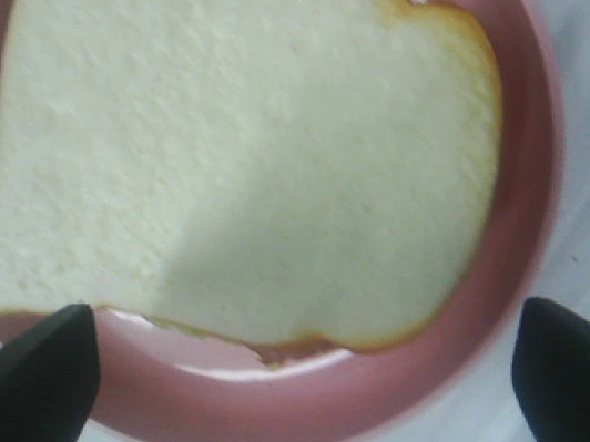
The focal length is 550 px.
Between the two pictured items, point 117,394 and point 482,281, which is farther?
point 117,394

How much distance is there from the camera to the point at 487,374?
0.20 m

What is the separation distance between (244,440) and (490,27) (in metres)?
0.16

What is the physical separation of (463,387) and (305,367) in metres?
0.06

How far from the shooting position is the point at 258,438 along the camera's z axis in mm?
199

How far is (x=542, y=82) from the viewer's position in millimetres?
154

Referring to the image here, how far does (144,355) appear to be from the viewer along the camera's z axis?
0.710ft

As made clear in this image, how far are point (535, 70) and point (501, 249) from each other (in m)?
0.06

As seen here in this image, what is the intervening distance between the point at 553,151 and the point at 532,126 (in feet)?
0.04

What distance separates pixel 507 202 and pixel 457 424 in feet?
0.29

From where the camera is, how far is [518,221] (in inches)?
6.69

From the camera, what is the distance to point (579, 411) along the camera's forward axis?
0.09 metres

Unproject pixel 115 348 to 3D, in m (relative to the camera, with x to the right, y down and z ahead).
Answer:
(-0.068, 0.048, 0.215)

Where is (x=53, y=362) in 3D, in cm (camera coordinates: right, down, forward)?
(-4.2, 2.5, 10.0)

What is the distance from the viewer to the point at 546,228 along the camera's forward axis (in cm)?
15.8

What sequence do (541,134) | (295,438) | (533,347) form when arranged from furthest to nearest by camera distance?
1. (295,438)
2. (541,134)
3. (533,347)

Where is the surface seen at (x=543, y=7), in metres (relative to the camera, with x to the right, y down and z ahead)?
(0.080, -0.069, 0.175)

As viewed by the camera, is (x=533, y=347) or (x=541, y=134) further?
(x=541, y=134)

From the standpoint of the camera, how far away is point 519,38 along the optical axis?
0.16 metres

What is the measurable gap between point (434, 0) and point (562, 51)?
0.147ft

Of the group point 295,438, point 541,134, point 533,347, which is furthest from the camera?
point 295,438

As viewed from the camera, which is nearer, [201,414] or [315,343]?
[315,343]

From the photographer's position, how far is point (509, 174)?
0.571 ft
